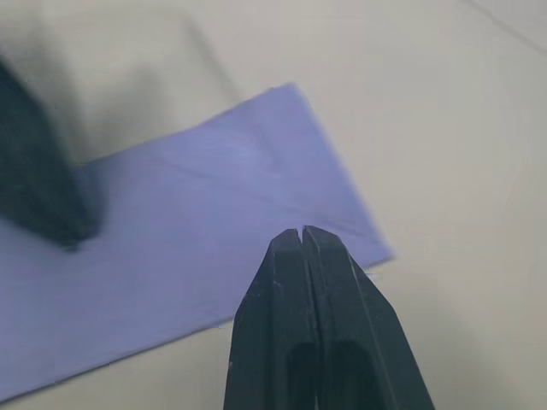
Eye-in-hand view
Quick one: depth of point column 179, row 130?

It's roughly 13.4cm from the lens.

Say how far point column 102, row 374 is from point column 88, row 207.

Around 5.2cm, point to point.

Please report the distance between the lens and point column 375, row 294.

The camera is 6.7cm from point column 375, row 294.

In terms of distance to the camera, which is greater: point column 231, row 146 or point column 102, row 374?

Point column 231, row 146 is further away.

